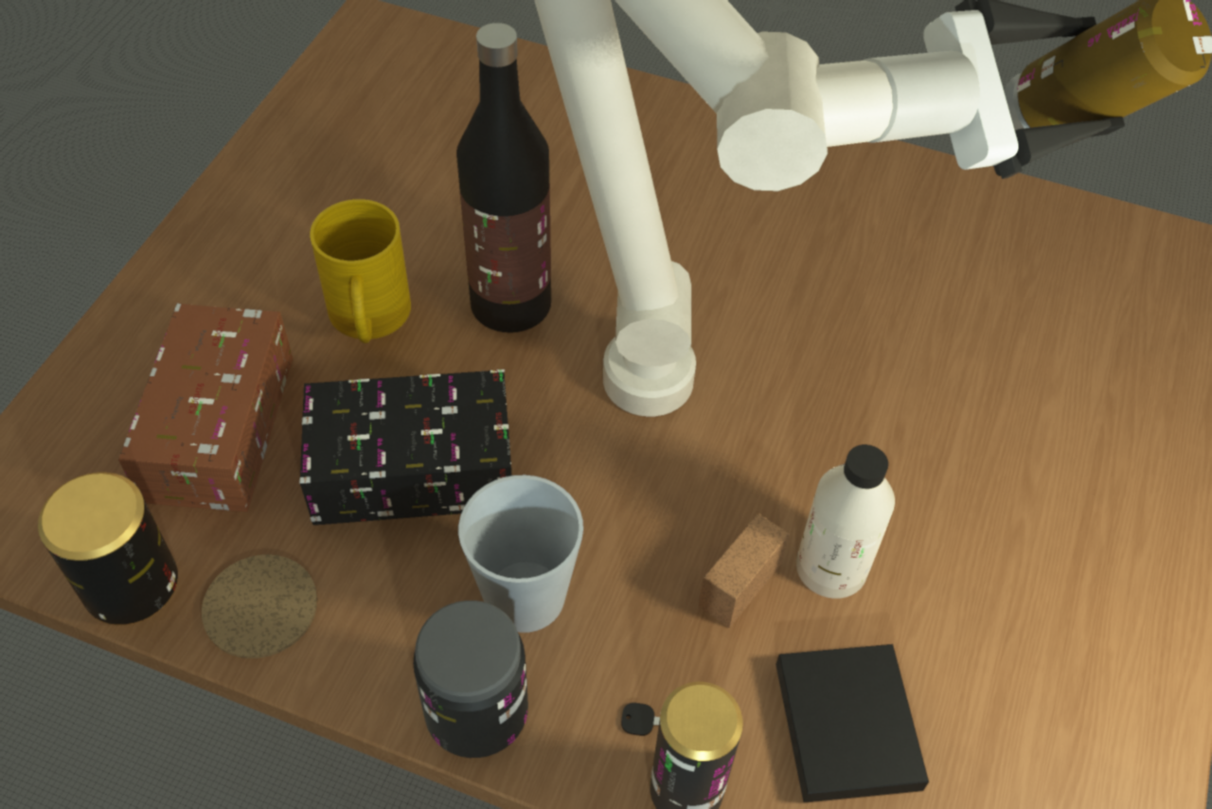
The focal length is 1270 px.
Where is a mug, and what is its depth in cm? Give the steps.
Location: (365, 280)
Opposite edges: (347, 200), (379, 337)
Apparent size = sqrt((379 - 347)^2 + (337 - 200)^2) = 141 px
True size ≈ 12.5 cm
Distance from the camera = focal length * true size / apparent size = 1270 * 12.5 / 141 = 112.6 cm
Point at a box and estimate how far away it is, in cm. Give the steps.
Location: (401, 445)
Opposite edges: (301, 454), (508, 439)
Apparent size = sqrt((508 - 301)^2 + (454 - 439)^2) = 208 px
True size ≈ 16.4 cm
Distance from the camera = focal length * true size / apparent size = 1270 * 16.4 / 208 = 100.1 cm
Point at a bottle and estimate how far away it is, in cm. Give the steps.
Location: (505, 195)
Opposite edges: (458, 179), (549, 176)
Apparent size = sqrt((549 - 458)^2 + (179 - 176)^2) = 91 px
True size ≈ 7.4 cm
Distance from the camera = focal length * true size / apparent size = 1270 * 7.4 / 91 = 103.3 cm
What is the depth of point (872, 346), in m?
1.17
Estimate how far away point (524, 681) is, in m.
0.89
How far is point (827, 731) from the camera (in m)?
0.93
